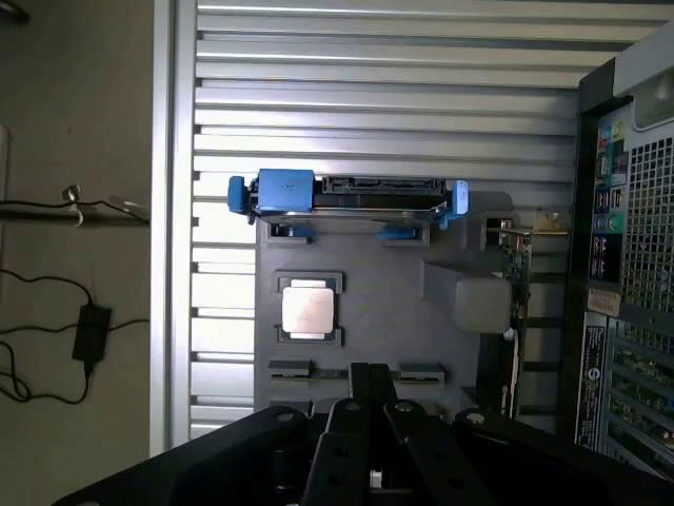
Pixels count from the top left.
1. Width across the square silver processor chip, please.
42 millimeters
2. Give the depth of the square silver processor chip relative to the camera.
342 millimeters
